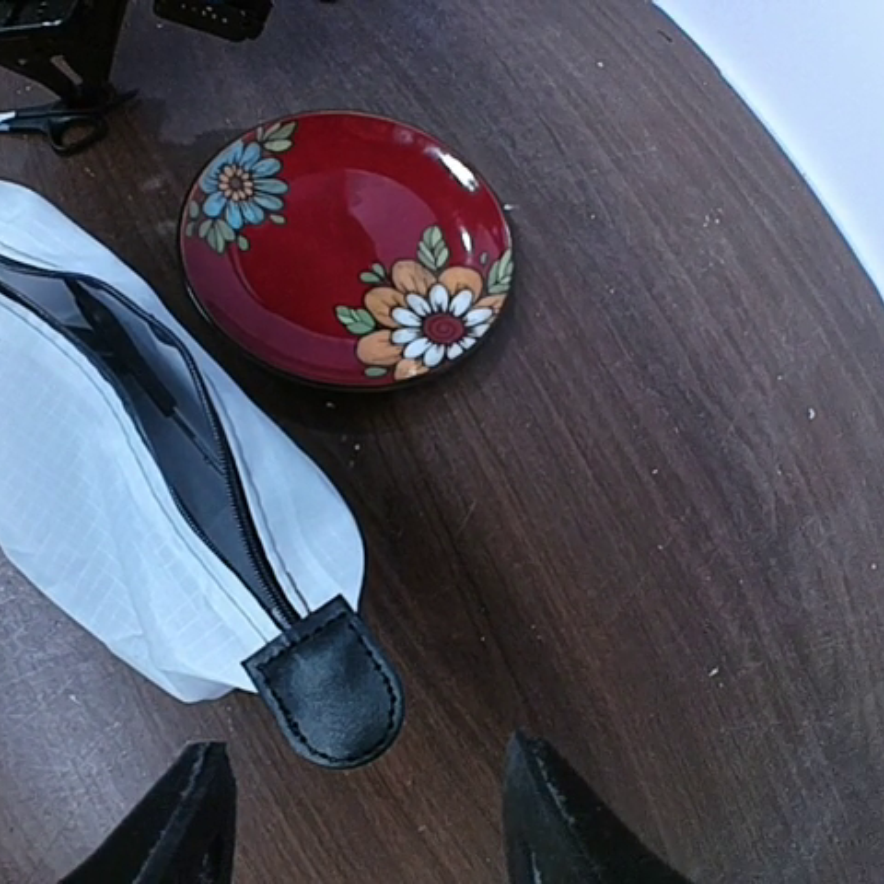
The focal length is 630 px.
If the camera had to face away from the white zip pouch, which way would it rotate, right or left?
Answer: right
Within the frame, could more equal-width items be lined up side by side to the right of the white zip pouch than to its left?
Answer: yes
